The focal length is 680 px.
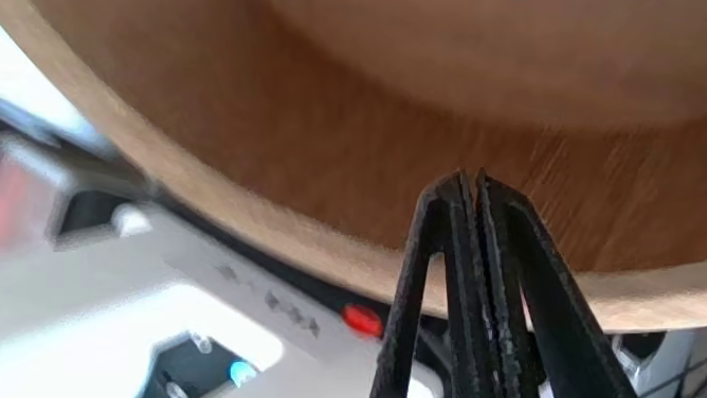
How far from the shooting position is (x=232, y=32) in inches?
11.64

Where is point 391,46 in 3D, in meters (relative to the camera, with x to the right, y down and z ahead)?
(0.016, -0.065, 0.292)

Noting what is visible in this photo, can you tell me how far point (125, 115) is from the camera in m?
0.247

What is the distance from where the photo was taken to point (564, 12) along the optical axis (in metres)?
0.251

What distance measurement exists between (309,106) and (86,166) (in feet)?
0.588

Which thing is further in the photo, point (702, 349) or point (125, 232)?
point (702, 349)

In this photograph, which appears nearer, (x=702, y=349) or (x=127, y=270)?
(x=127, y=270)

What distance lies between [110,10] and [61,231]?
176mm

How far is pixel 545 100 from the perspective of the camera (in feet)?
0.876

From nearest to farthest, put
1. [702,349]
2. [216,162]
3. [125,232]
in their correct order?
[216,162]
[125,232]
[702,349]

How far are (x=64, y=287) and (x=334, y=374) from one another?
117mm

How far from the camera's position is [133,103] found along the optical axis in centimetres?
24.9

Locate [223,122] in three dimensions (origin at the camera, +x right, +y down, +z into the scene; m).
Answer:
(-0.049, -0.029, 0.263)

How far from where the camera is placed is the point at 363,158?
261mm

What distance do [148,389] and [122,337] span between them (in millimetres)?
125

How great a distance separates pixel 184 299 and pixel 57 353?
6.9 centimetres

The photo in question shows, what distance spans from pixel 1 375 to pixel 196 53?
139mm

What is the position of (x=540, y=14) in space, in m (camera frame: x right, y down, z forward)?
(0.071, -0.071, 0.257)

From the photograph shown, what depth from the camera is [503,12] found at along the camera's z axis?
0.865 feet

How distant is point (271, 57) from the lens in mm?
295

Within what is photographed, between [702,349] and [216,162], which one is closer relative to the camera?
[216,162]

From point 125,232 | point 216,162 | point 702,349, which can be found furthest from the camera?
point 702,349

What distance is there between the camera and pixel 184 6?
11.45 inches
